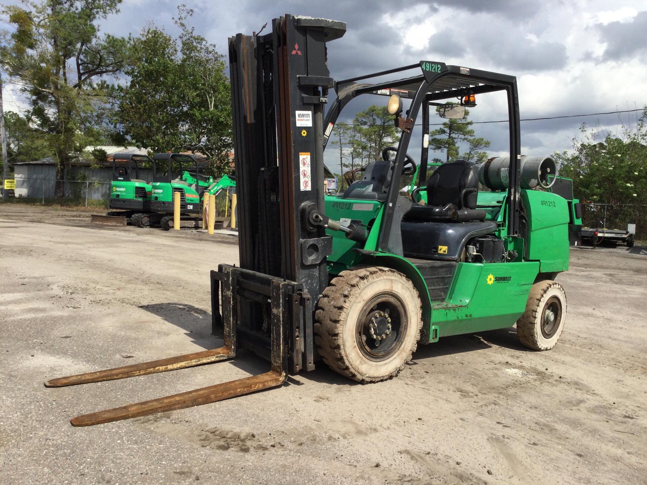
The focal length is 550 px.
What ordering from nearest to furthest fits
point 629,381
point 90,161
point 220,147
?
point 629,381, point 220,147, point 90,161

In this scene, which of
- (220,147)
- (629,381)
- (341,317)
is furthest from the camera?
(220,147)

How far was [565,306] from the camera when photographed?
716cm

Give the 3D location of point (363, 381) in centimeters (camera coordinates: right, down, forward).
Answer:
(36, 126, 497)

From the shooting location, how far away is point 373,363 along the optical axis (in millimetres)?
5000

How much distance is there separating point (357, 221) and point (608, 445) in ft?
9.06

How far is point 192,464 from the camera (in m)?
3.42

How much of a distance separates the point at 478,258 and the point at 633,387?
1.99 m

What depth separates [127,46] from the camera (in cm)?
3966

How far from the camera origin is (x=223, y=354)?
548 cm

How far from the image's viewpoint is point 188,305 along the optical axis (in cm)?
820

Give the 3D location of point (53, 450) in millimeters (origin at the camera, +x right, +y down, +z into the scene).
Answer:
(-1725, 1331, 3521)

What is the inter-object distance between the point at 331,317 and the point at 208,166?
31244 mm

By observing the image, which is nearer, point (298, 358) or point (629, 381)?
point (298, 358)

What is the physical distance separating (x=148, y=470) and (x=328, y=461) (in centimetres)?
112

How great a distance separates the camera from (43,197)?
3794 centimetres

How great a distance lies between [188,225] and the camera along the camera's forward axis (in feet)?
78.2

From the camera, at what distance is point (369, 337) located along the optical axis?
5.08m

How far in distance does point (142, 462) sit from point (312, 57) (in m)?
3.44

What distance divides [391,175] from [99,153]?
39370mm

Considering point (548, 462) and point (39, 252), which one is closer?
point (548, 462)

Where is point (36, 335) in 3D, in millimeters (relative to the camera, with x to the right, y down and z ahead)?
(-3245, 1056, 6230)

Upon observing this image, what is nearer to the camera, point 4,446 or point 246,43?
point 4,446
